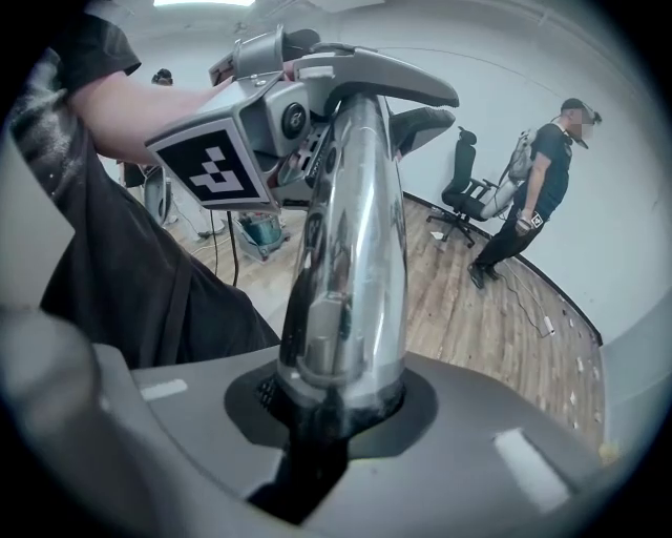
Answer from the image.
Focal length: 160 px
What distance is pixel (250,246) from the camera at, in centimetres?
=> 115.8 cm
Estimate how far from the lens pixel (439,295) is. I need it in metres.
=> 1.117 m
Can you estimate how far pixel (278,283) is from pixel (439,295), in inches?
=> 49.3 in
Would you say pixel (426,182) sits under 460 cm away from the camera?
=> Yes
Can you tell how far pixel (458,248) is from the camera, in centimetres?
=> 153.2 cm
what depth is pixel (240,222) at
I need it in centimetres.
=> 106.8 cm
